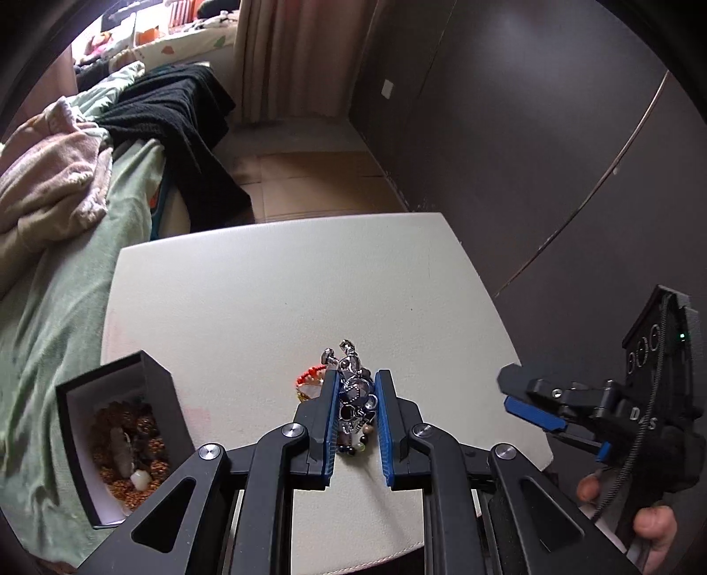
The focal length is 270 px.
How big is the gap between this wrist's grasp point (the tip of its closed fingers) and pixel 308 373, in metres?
0.091

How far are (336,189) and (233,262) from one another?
2.908ft

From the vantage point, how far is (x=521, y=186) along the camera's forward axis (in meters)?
0.529

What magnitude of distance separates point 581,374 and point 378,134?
4.153 ft

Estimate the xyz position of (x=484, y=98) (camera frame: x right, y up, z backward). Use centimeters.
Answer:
(36.2, 58.3, -52.8)

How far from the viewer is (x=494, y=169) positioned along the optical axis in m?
0.593

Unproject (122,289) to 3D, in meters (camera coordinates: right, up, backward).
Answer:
(-0.252, 0.019, -0.213)

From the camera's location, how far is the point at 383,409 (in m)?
0.087

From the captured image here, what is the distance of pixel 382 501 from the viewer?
17.7 cm

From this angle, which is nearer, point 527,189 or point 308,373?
point 308,373

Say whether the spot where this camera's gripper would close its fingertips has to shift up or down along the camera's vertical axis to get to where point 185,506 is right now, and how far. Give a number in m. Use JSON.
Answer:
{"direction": "down", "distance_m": 0.017}

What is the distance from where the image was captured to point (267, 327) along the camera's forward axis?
23.4cm

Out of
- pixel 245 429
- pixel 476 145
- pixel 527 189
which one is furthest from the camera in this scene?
pixel 476 145

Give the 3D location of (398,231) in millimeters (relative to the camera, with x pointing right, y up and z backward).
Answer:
(54, 93, -325)

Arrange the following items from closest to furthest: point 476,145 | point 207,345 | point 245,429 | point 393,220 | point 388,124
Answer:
point 245,429, point 207,345, point 393,220, point 476,145, point 388,124

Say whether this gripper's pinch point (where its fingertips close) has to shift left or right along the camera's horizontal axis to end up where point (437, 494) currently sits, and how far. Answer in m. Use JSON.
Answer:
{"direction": "right", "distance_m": 0.020}

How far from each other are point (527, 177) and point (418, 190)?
49.5cm

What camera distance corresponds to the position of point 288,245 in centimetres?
28.4

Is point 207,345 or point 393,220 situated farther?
point 393,220

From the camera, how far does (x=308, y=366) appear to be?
0.226 m

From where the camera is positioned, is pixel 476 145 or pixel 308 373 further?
pixel 476 145

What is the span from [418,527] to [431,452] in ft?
0.579

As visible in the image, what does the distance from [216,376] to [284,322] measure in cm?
7.8

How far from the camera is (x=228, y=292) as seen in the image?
24.2 centimetres

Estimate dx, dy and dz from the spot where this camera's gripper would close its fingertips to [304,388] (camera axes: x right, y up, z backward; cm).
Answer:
(-3.9, -2.8, -7.2)

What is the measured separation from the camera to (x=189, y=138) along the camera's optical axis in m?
0.487

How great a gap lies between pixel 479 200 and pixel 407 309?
0.591m
